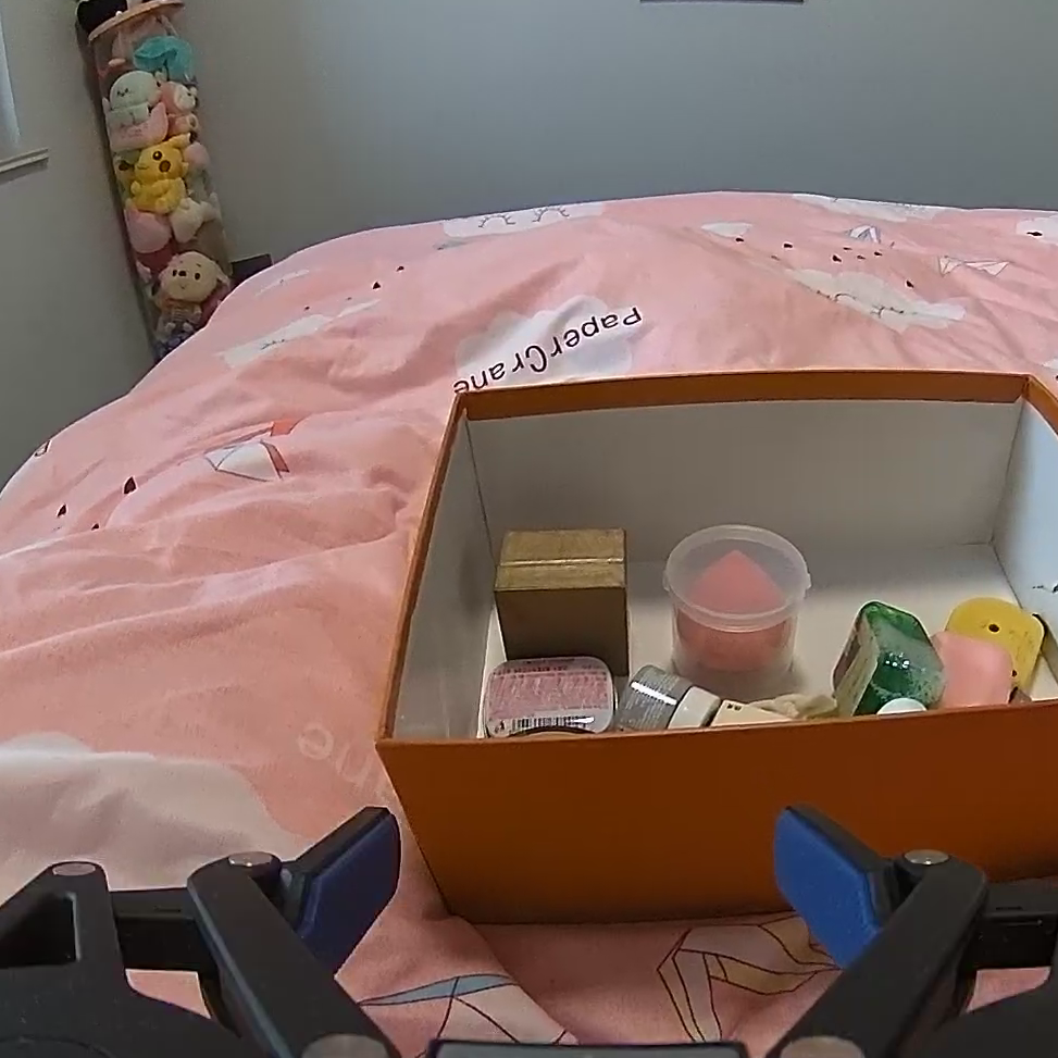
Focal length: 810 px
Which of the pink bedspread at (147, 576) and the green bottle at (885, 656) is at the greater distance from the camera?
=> The pink bedspread.
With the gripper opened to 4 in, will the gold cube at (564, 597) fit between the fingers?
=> Yes.
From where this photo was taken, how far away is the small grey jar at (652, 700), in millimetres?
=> Roughly 331 mm.
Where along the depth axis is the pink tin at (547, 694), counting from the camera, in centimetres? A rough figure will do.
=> Roughly 37 cm.
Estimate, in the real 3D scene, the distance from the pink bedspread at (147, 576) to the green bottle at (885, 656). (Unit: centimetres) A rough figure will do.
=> Roughly 35 cm.
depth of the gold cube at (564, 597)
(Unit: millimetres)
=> Roughly 363 mm.
